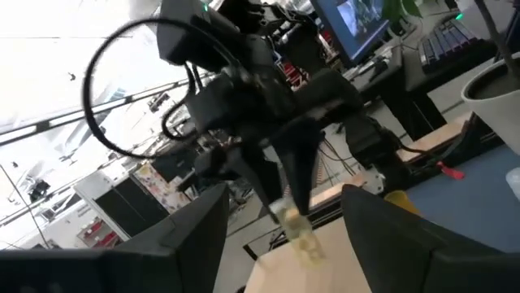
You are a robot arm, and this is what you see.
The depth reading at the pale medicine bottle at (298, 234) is 23.8 centimeters.
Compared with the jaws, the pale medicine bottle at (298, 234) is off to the right.
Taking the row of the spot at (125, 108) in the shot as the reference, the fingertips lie below it.
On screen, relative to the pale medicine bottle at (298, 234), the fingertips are higher.
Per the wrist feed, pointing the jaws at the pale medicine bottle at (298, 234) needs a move down.
